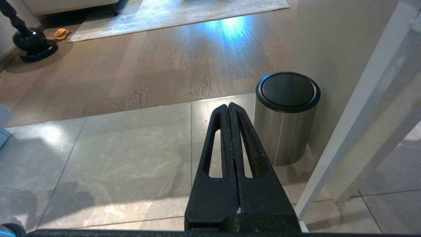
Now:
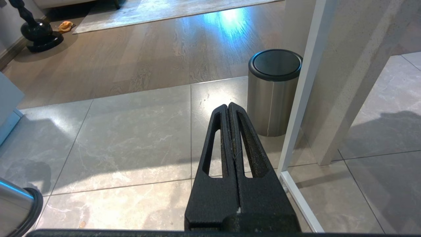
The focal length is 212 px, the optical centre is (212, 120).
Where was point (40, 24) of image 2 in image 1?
[34, 33]
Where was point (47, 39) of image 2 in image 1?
[40, 49]
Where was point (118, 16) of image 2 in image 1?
[116, 24]
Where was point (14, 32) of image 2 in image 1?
[5, 42]
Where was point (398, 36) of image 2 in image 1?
out of view
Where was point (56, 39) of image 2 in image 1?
[50, 48]
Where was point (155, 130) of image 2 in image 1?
[153, 155]
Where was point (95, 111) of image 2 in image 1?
[89, 131]
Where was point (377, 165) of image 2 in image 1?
[401, 203]
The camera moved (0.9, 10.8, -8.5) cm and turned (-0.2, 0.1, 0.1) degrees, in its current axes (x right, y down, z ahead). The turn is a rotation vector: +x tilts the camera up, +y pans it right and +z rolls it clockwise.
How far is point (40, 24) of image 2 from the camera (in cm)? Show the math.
Match in image 1: (34, 33)
Lens distortion: small
Without the rotation = (34, 33) rotated by (0.2, -0.1, -0.1) degrees = (33, 32)
Parallax in y = 32 - 24 = 8 px, too small to triangulate
Depth ≈ 171.3 cm
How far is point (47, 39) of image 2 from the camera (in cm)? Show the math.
Match in image 1: (40, 49)
Lens distortion: small
Without the rotation = (40, 49) rotated by (0.2, -0.1, -0.1) degrees = (39, 48)
Parallax in y = 48 - 39 = 9 px, too small to triangulate
Depth ≈ 176.8 cm
